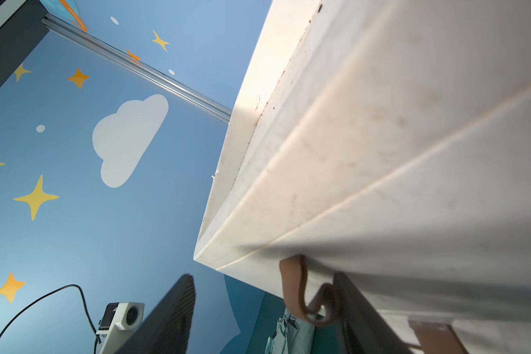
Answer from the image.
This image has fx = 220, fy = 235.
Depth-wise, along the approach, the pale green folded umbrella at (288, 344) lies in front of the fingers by 0.14 m.
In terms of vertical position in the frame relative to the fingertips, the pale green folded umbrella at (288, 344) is further down.
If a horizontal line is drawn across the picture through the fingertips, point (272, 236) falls above it.
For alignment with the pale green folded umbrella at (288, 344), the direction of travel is right.
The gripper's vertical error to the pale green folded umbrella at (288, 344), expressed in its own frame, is 0.31 m down.
